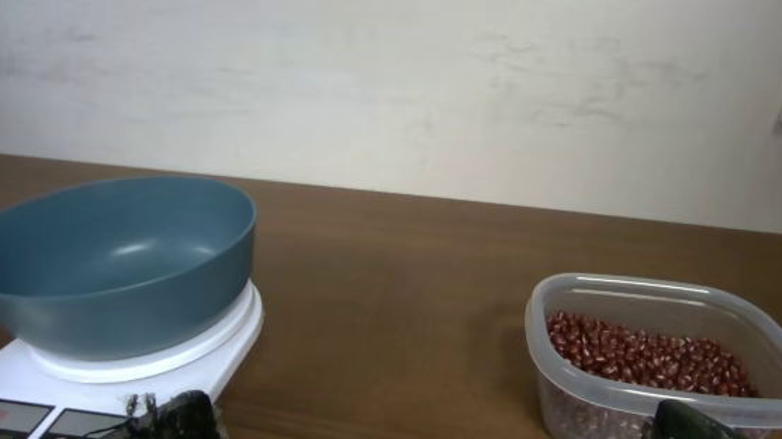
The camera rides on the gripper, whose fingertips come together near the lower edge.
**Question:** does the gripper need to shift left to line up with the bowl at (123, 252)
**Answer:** yep

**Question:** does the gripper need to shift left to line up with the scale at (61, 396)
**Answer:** yep

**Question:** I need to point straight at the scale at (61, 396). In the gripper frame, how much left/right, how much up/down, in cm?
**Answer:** 22.8 centimeters left and 12.2 centimeters down

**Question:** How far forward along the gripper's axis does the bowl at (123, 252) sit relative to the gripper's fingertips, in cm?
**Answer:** about 25.7 centimeters

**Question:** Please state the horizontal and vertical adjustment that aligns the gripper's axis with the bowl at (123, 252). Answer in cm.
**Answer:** 25.3 centimeters left and 8.0 centimeters down

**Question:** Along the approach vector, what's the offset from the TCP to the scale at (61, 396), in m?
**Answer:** about 0.139 meters

